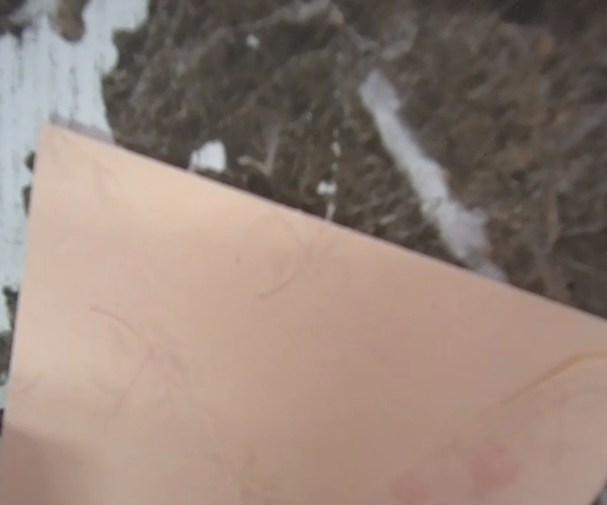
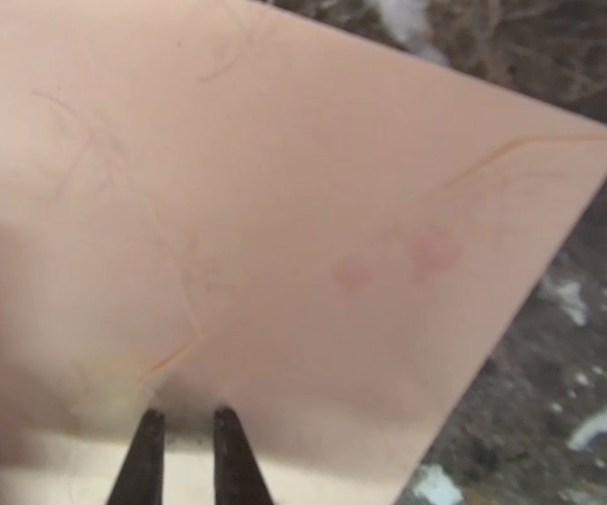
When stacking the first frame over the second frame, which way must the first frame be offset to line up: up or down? Up
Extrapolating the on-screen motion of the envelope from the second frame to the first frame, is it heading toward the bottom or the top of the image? The bottom
